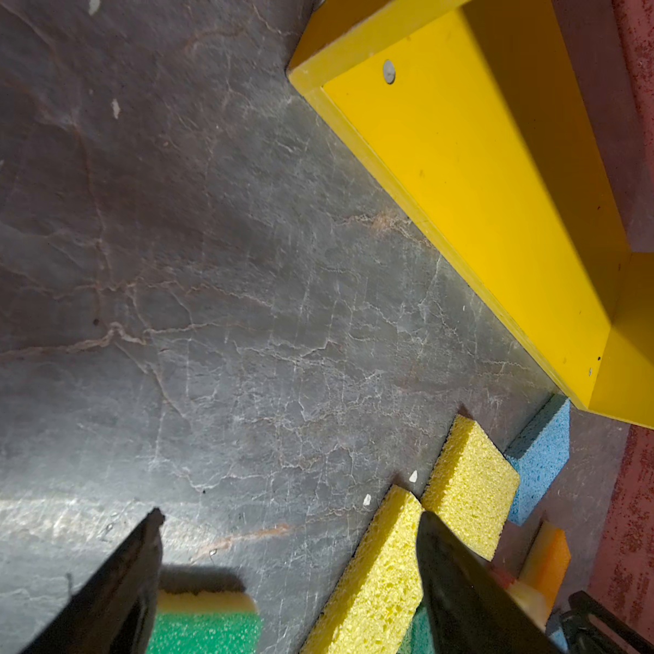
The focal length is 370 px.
The gripper's remaining advance to be level with the green sponge at pixel (204,623) is 24mm.
To be level with the blue sponge at pixel (538,450), the gripper must still advance 211mm.
To point right at the board sponge at pixel (367,611), I need to shift 49mm right and 158mm down.
You point straight at the green sponge at pixel (204,623) after moving 34mm left and 85mm down.
Ignoring sideways offset, the board sponge at pixel (367,611) is ahead of the fingertips along the approach axis by 65mm.
Measured left/right from the fingertips, the blue sponge at pixel (538,450) sits 252mm right.
